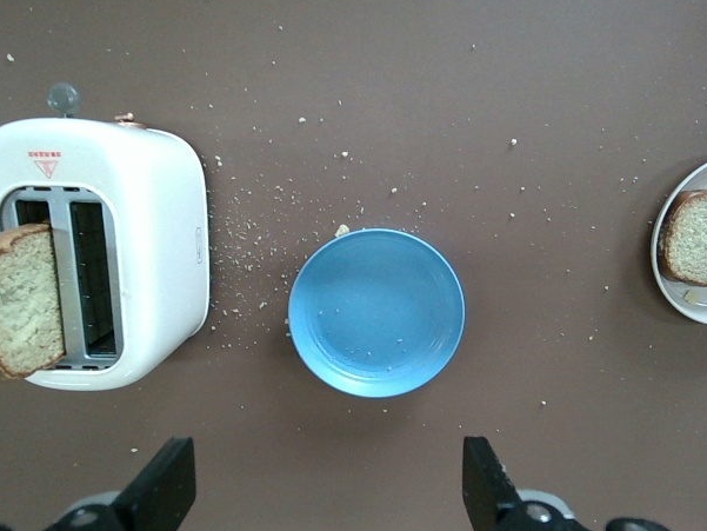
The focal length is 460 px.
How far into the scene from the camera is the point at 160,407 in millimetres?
559

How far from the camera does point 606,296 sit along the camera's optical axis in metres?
0.531

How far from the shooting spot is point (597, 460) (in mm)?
576

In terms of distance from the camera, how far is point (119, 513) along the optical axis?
4.35 inches

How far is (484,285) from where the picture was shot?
529 mm

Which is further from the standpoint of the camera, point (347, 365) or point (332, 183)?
point (347, 365)

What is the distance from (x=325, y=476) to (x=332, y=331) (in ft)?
0.653

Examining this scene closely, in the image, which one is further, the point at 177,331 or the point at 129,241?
the point at 177,331

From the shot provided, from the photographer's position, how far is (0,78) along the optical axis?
482mm

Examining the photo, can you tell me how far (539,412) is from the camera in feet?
1.844

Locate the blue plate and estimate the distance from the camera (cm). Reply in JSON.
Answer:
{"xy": [377, 313], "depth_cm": 53.0}

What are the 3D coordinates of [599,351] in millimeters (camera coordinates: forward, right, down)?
(546, 299, 105)

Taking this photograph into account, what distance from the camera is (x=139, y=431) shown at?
56.5 centimetres

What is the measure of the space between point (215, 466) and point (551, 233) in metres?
0.501

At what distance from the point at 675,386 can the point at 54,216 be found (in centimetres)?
69.1

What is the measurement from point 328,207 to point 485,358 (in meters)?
0.260

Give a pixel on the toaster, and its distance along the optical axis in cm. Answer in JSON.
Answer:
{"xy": [155, 223], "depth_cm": 37.6}

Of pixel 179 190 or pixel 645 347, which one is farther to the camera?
pixel 645 347

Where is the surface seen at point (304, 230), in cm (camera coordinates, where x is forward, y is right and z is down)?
(51.6, -5.5, -4.0)
